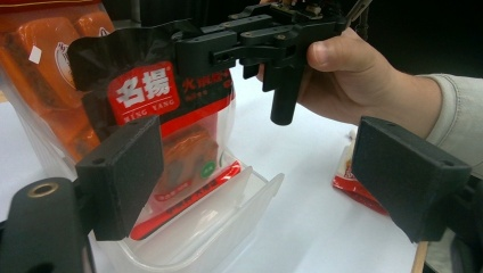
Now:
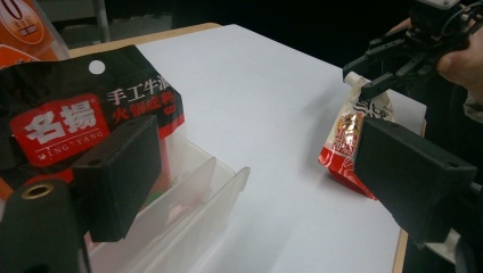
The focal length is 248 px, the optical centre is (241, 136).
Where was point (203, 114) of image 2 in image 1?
[233, 133]
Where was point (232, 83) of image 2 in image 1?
[258, 107]
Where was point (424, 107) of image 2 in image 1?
hidden
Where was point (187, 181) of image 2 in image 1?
[229, 185]
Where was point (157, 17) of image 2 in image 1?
hidden
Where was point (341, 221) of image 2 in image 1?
[357, 233]
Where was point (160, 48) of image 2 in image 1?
hidden
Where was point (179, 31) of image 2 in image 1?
hidden
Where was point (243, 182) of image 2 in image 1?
[276, 187]
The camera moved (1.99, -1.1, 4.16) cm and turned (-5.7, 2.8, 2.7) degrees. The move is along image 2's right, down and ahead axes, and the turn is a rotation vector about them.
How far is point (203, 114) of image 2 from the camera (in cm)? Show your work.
Same point in image 1: (233, 133)
Lens distortion: small
Corrected for the turn = (233, 133) rotated by (5.7, -2.8, -2.7) degrees = (220, 109)
Shift in x = 220 − 203 = 17 px
Pixels from centre = 220 − 241 = -21 px
Depth = (focal length × move right − pixels from centre × move ahead) ÷ shift = (248 × 1.99 − (-21) × 4.16) ÷ 17 = (493.52 − (-87.36)) ÷ 17 = 580.88 ÷ 17 = 34.2 cm
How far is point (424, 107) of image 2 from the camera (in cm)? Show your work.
Same point in image 1: hidden, so can't triangulate
Depth by eye ≈ 49.9 cm
